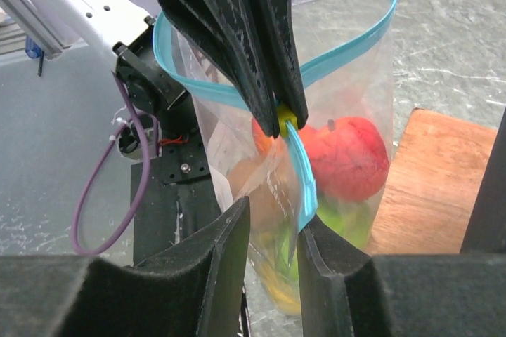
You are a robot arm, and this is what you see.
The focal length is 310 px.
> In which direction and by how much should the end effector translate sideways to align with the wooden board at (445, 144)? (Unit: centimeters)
My estimate is 20.6 cm to the right.
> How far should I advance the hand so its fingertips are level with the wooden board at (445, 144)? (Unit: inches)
Roughly 7.2 in.
